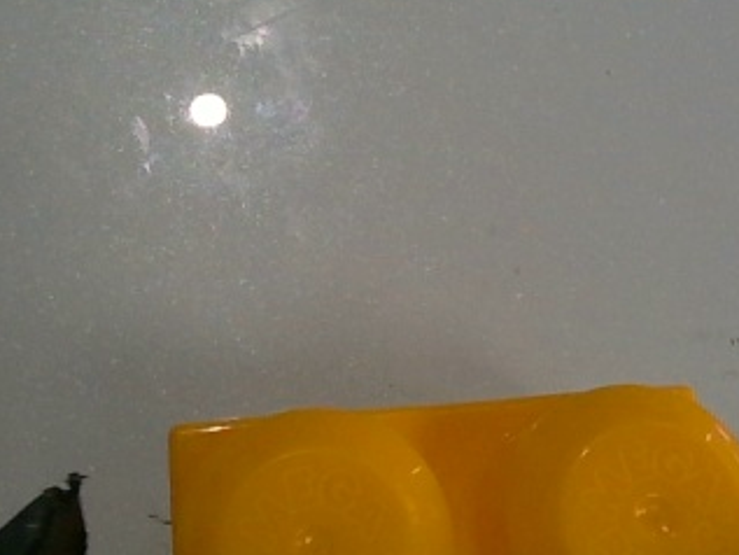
<question>Please report the distance between the lens and point x=544, y=141.
A. 91 mm
B. 168 mm</question>
<answer>B. 168 mm</answer>
<question>Estimate the distance from the camera to point x=518, y=329.
A. 41 mm
B. 80 mm
C. 156 mm</question>
<answer>C. 156 mm</answer>
<question>Guess how far point x=229, y=285 is from the lens.
A. 22 mm
B. 80 mm
C. 154 mm
D. 42 mm</question>
<answer>C. 154 mm</answer>
<question>From where this photo was taken, how far away is point x=171, y=201?
A. 306 mm
B. 157 mm
C. 595 mm</question>
<answer>B. 157 mm</answer>
<question>How far off is point x=75, y=269 from whoever took this picture?
A. 485 mm
B. 330 mm
C. 152 mm
D. 224 mm</question>
<answer>C. 152 mm</answer>
<question>How far is point x=579, y=148 from me, looking through this camera?
A. 59 mm
B. 100 mm
C. 283 mm
D. 168 mm</question>
<answer>D. 168 mm</answer>
<question>what is distance of point x=388, y=250 to the camera
A. 158 mm
B. 22 mm
C. 82 mm
D. 42 mm</question>
<answer>A. 158 mm</answer>
<question>How much distance lies between point x=518, y=329 and point x=75, y=269, point to point?
A. 137 mm
B. 74 mm
C. 40 mm</question>
<answer>B. 74 mm</answer>
